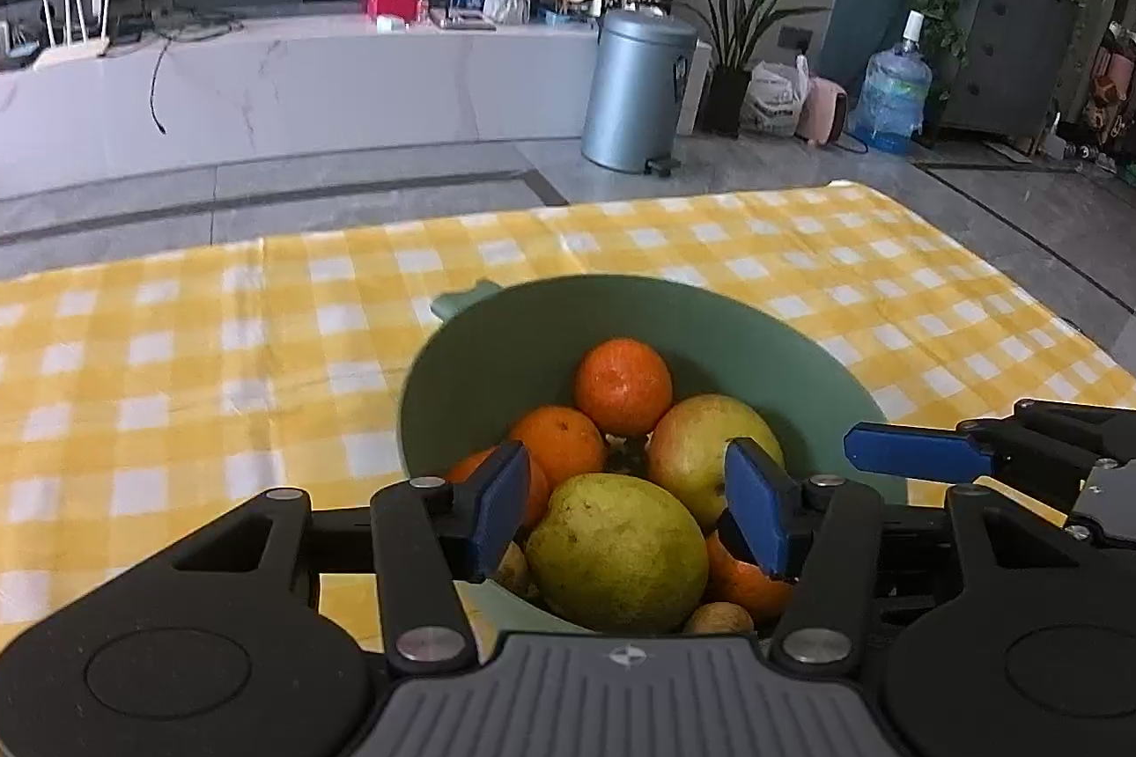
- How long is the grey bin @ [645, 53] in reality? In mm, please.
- 412 mm
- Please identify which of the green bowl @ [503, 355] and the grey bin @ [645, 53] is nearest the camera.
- The green bowl
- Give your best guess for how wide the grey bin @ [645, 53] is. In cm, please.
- 23.3 cm
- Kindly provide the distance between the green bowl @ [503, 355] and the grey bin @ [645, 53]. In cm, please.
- 140.6 cm
